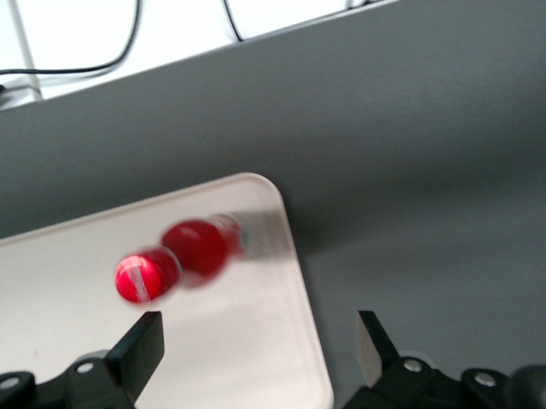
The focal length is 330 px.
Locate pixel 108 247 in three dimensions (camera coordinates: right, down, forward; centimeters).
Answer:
(-17.7, 4.5, 34.4)

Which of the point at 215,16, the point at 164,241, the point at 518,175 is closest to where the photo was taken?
the point at 164,241

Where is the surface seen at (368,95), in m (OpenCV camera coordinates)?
(0.092, -0.111, 0.329)

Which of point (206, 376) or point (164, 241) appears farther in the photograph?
point (206, 376)

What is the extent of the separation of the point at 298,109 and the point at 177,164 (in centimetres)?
13.6

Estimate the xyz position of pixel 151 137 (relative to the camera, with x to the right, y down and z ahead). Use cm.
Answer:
(-13.1, -7.1, 34.3)

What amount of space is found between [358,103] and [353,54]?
0.05m

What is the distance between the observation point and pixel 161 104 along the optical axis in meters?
0.34

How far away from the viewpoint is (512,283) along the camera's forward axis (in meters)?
0.32

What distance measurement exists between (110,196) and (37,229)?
0.09m

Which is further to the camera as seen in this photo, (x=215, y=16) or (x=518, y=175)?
(x=215, y=16)

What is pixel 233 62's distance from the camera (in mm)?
337

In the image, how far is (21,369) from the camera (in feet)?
1.15

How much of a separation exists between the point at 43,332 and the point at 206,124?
0.28 metres

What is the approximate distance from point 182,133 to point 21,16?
0.23m

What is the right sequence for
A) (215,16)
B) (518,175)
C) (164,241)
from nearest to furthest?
(164,241)
(518,175)
(215,16)

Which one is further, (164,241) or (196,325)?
(196,325)

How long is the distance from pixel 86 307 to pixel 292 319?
0.22 meters

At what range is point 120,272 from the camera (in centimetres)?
16.9

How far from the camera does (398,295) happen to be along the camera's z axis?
1.078ft

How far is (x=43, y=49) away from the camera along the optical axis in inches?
14.07

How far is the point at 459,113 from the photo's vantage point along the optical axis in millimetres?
324

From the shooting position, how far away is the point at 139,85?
34.3 cm
